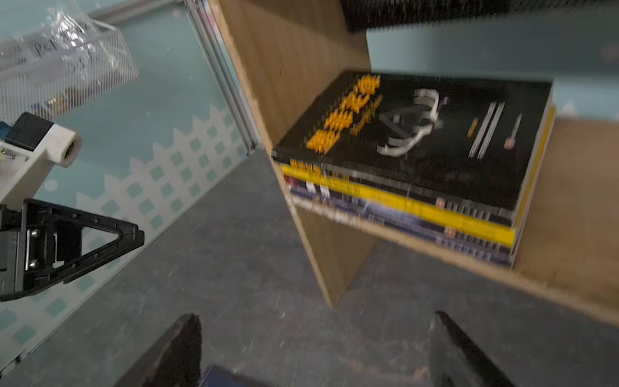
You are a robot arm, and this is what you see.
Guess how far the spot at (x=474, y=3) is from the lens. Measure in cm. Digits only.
27.1
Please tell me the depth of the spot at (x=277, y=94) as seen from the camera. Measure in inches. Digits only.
11.8
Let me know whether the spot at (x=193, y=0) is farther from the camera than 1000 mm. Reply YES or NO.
NO
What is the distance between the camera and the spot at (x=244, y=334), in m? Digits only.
0.496
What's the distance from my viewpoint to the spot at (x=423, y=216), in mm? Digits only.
234
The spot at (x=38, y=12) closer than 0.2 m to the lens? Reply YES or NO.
NO
